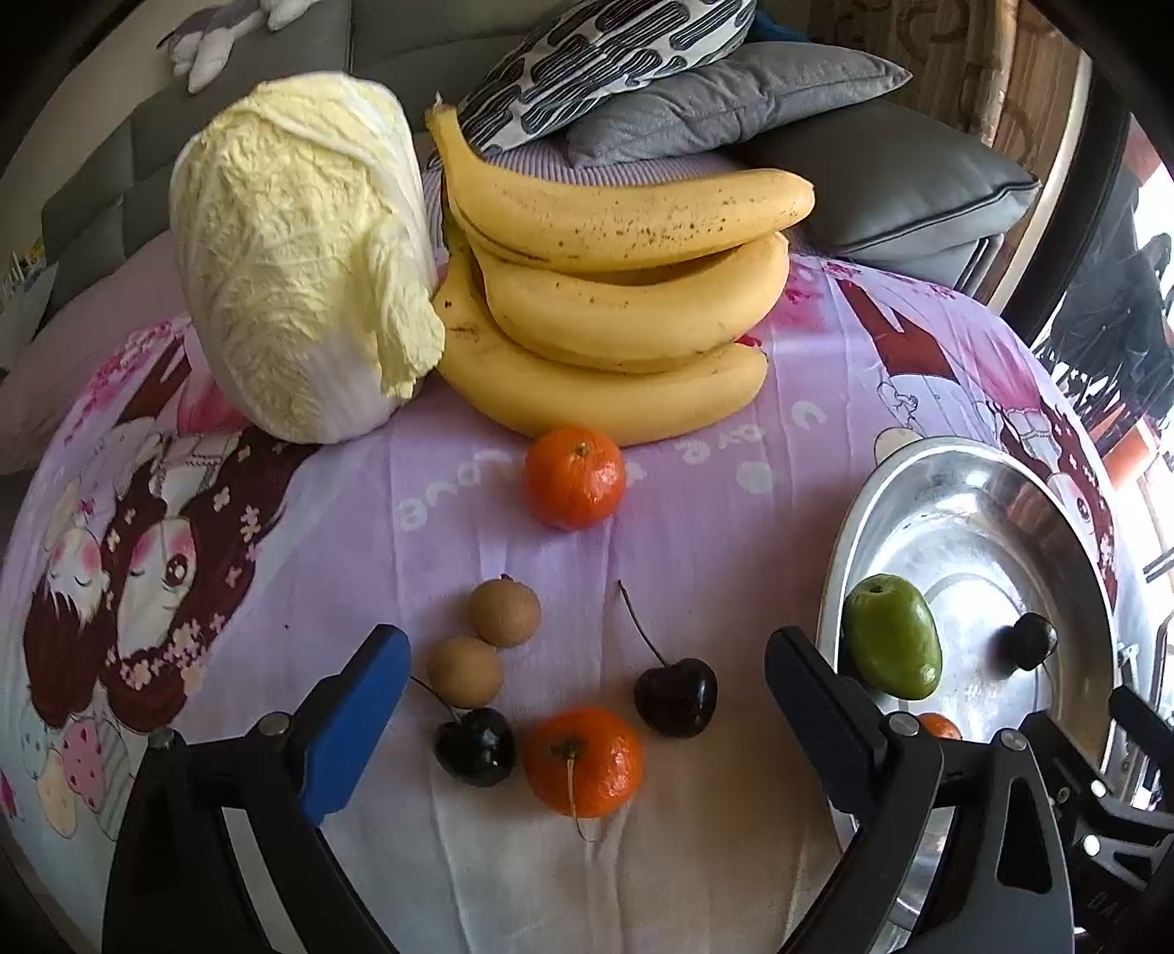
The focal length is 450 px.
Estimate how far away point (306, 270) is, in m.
0.106
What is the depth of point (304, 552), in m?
0.173
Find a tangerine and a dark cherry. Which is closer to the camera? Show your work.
Tangerine: pixel (572, 478), depth ≈ 16.2 cm
Dark cherry: pixel (475, 746), depth ≈ 12.5 cm
Compare the depths: 12.5 < 16.2
Answer: dark cherry
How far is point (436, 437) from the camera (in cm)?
20.0
